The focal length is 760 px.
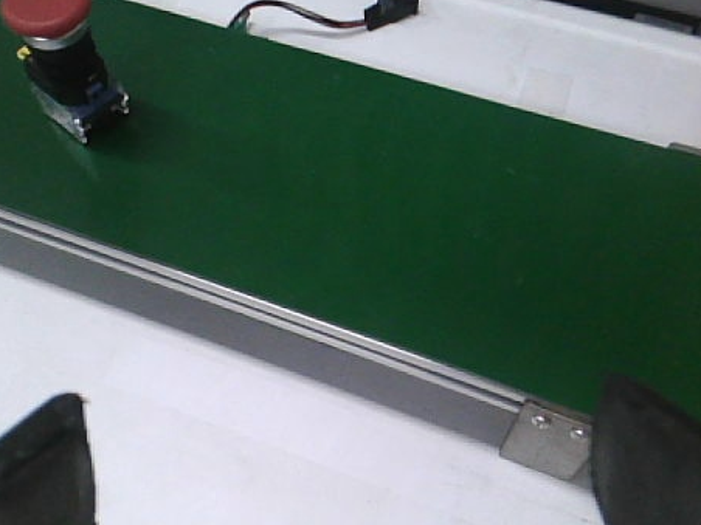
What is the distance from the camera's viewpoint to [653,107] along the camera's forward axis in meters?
0.48

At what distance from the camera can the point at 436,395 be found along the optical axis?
0.39 m

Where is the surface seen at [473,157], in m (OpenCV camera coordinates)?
(0.060, -0.052, 0.373)

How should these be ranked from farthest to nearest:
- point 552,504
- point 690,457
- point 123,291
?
point 123,291
point 552,504
point 690,457

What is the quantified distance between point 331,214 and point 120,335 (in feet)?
0.44

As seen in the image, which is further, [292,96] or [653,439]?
[292,96]

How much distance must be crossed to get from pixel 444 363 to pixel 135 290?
0.605 feet

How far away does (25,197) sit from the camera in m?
0.36

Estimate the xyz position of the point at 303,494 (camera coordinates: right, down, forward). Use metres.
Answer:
(-0.022, 0.108, 0.359)

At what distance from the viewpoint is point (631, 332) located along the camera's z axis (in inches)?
12.82

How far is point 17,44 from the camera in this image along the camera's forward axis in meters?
0.41

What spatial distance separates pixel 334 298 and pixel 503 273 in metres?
0.08

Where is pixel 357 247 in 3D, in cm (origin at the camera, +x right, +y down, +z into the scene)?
(0.3, -0.7, 34.7)

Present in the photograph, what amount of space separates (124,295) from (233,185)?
9.9 centimetres

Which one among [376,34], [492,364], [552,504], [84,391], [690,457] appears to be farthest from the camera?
[376,34]

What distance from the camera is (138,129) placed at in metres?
0.38

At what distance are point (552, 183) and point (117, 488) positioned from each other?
0.821 ft

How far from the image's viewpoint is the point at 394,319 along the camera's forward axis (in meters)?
0.33

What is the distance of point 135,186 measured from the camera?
0.36 metres

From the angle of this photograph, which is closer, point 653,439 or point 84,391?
point 653,439

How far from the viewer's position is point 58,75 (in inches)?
13.24

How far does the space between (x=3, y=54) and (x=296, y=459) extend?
264 mm

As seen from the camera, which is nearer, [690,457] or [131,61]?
[690,457]
